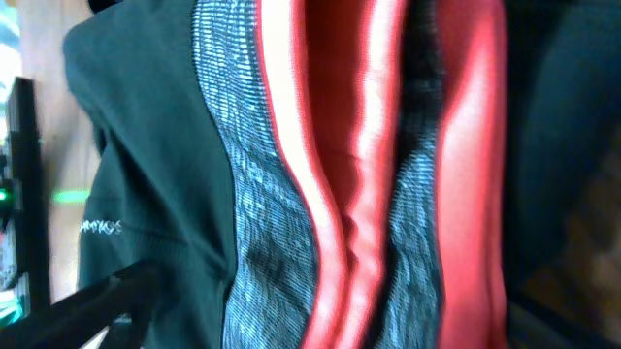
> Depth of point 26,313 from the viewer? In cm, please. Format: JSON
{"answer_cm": 34.0}
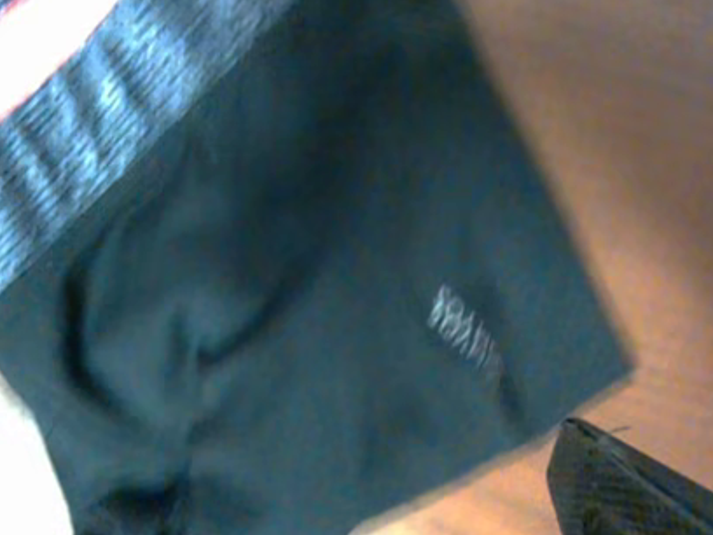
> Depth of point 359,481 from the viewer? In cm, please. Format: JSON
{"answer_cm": 22.5}
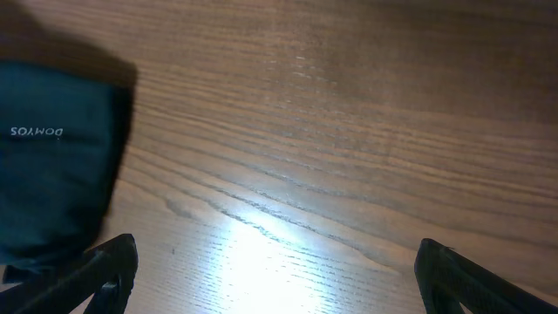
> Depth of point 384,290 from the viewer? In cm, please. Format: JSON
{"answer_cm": 22.8}
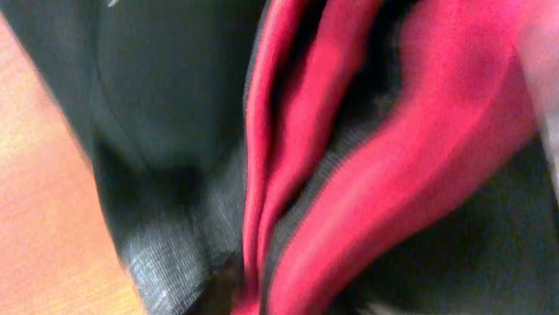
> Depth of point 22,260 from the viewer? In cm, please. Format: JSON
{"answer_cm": 27.0}
